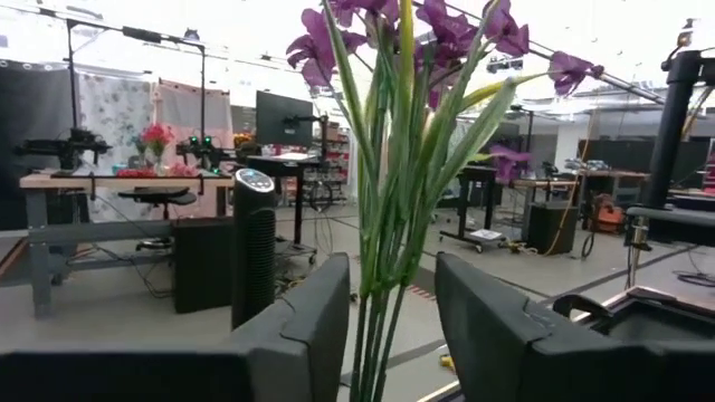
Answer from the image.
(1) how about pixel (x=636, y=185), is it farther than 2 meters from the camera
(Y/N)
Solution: Y
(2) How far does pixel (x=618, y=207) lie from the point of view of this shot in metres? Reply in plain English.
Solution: Around 5.22 meters.
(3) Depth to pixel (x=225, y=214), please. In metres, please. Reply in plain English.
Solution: I'd estimate 2.80 meters.
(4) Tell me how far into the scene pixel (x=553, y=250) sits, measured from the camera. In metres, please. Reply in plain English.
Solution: 4.07 meters from the camera.
